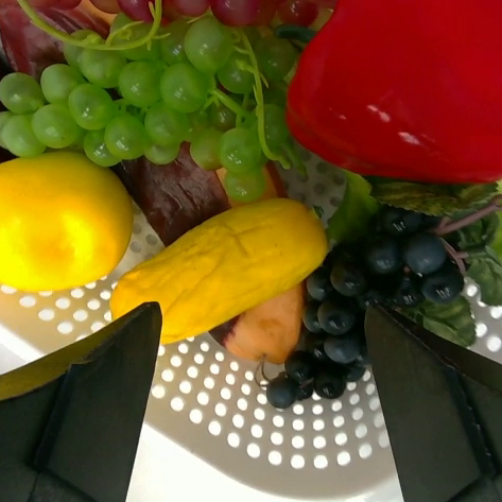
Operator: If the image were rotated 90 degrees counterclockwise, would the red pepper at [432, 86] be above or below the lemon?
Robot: Above
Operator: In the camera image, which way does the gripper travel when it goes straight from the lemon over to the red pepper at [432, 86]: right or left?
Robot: Right
